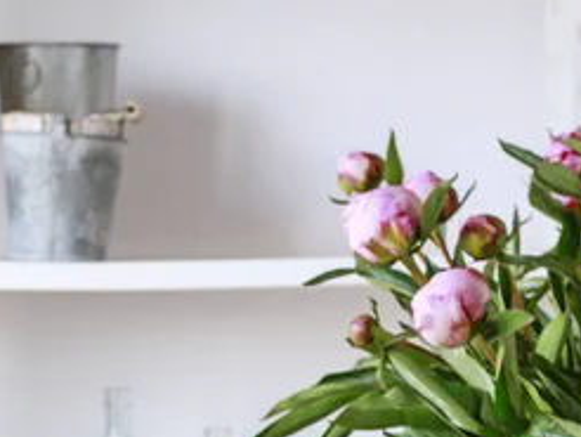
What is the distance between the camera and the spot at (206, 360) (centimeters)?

Somewhere near 354.6 centimeters.

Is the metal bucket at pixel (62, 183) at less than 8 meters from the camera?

Yep.

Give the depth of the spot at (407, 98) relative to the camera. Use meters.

Roughly 3.463 meters from the viewpoint.

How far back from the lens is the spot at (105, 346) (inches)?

Roughly 139.7 inches from the viewpoint.

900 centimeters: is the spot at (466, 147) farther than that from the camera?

Nope.

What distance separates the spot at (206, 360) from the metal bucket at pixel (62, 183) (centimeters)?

Approximately 33.4 centimeters.

